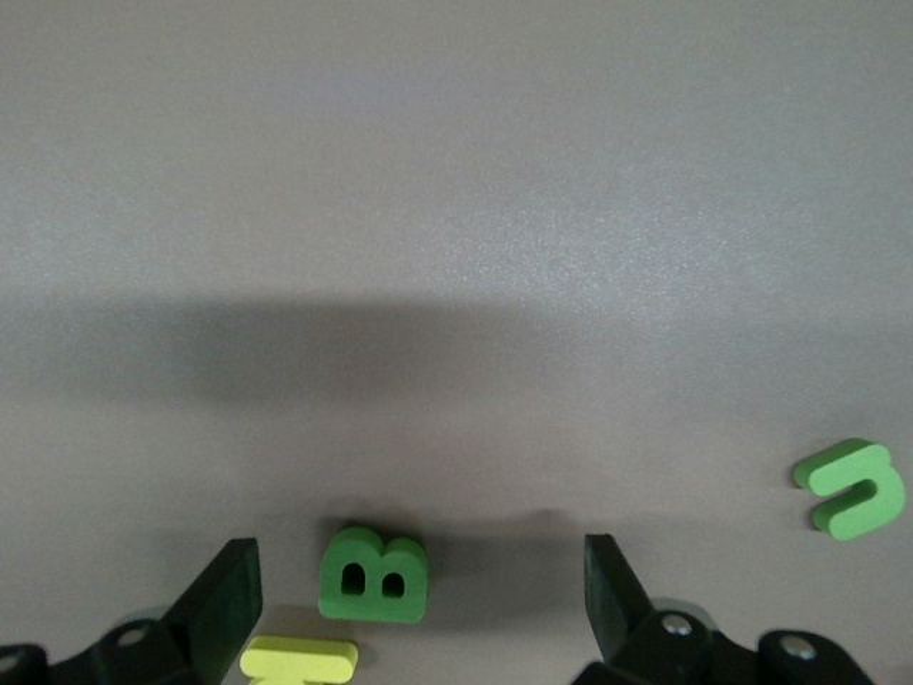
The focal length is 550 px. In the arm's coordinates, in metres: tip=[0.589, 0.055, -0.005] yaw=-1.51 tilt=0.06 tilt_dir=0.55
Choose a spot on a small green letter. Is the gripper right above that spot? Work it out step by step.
Small green letter: at (858, 464)
Spot straight below the gripper: (423, 545)
Gap right in the image: about 0.124 m
Gap up in the image: about 0.025 m
Image right, in the arm's axes = (cos(yaw), sin(yaw)) = (cos(-1.51), sin(-1.51)) = (0.061, -0.998)
Image up, in the arm's axes = (-sin(yaw), cos(yaw)) = (0.998, 0.061)
Move = gap right * image right + gap up * image up = 0.124 * (0.061, -0.998) + 0.025 * (0.998, 0.061) = (0.033, -0.122) m
Goal = tip + move = (0.589, 0.055) + (0.033, -0.122) = (0.622, -0.067) m
Distance to move = sqrt(0.033^2 + (-0.122)^2) = 0.126 m
Lined up (within 0.02 m)? 0.126 >= 0.02, so no
